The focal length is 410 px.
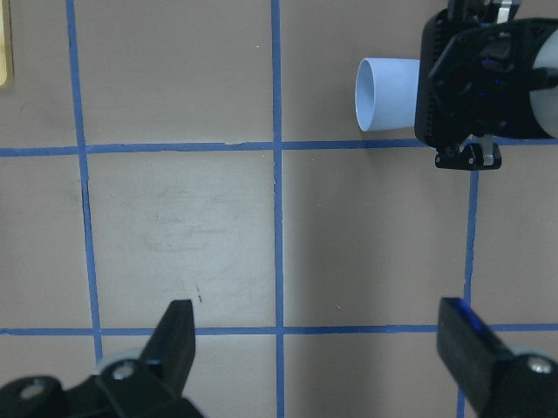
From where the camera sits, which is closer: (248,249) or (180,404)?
(180,404)

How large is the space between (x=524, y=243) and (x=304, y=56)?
0.355 metres

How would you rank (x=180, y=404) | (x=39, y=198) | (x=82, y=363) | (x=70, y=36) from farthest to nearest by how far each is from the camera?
(x=82, y=363) → (x=39, y=198) → (x=70, y=36) → (x=180, y=404)

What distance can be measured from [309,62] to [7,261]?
45.9 centimetres

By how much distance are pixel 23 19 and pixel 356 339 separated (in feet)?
1.851

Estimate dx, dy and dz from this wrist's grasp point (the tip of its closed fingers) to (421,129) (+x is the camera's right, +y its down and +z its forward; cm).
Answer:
(8.1, -9.2, 12.1)

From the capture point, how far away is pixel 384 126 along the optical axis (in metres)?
0.433

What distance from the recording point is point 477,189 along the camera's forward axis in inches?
19.60

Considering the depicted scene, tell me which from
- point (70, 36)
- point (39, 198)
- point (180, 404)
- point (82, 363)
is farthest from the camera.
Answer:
point (82, 363)

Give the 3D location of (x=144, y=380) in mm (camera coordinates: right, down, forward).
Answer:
(-33, 41, 95)

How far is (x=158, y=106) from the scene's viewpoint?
0.490 meters

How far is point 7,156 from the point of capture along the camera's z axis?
50.2 centimetres

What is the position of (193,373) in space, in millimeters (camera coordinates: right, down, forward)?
(-123, 222, 544)

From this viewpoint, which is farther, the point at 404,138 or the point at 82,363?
the point at 82,363

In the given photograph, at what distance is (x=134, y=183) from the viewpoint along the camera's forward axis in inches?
19.90

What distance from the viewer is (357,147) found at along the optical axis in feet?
1.620

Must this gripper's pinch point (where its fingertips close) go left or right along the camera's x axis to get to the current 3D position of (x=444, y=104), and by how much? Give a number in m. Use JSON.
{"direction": "right", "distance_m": 0.082}

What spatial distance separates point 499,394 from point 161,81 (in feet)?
1.591

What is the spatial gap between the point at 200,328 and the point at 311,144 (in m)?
0.279

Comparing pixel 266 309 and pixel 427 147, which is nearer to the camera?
pixel 427 147

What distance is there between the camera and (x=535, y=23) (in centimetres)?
19.8

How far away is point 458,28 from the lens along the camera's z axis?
24.3 cm

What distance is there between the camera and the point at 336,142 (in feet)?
1.618

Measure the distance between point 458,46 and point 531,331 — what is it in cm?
45.5

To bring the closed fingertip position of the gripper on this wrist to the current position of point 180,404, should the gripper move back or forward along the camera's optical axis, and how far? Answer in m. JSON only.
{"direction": "back", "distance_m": 0.080}

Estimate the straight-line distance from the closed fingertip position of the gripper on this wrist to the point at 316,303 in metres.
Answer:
0.377

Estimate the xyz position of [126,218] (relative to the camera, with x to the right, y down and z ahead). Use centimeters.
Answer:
(-20.0, 1.3, 51.2)
